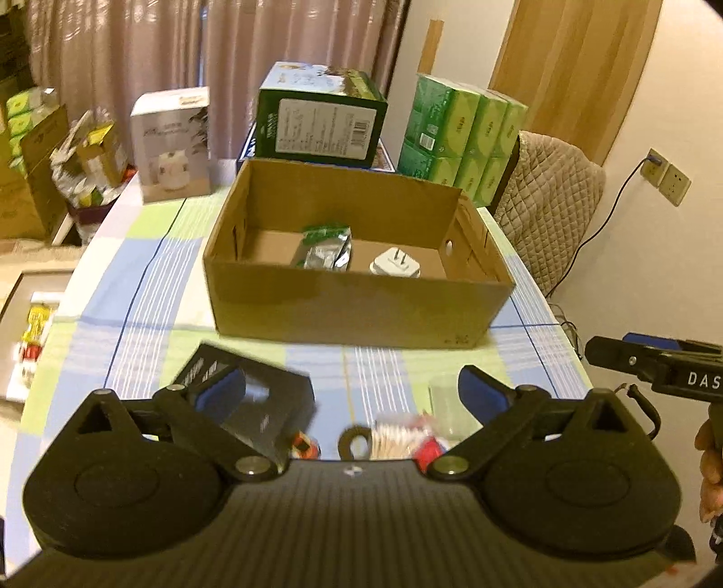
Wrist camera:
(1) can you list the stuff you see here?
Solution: there's an open cardboard box, green cartons, a white box, a silver and green pouch, a white plastic item, a striped tablecloth, a quilted chair back and curtains.
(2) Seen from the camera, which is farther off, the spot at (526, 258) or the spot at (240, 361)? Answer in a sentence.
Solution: The spot at (526, 258) is further.
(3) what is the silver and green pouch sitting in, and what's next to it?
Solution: it's in the open cardboard box, next to a small white plastic item.
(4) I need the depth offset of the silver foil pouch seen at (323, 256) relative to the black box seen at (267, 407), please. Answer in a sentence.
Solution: Depth difference is 17.9 cm.
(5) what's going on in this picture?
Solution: a black gripper is reaching over a cloth-covered table that has an open cardboard box and a bunch of other packages on it.
